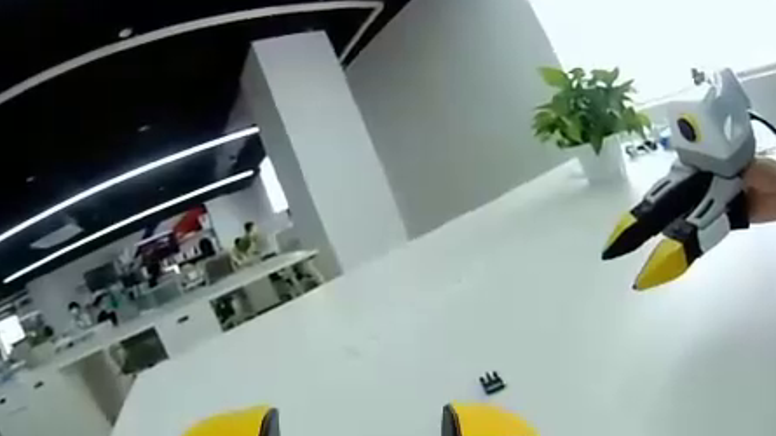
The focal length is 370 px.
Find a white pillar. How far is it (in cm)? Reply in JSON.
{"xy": [318, 143], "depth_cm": 308.3}
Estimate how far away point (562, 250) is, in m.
0.562
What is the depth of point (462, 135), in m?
3.004
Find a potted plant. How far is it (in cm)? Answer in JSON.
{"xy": [588, 109], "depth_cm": 83.0}
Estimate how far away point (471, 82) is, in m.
2.717
